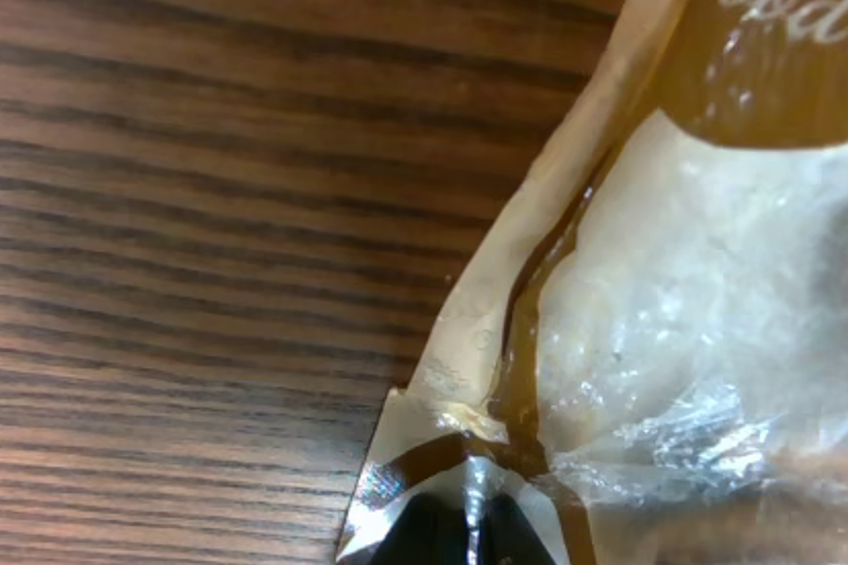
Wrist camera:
end-effector offset to the packet:
right 3.8 cm / up 2.9 cm / back 0.2 cm
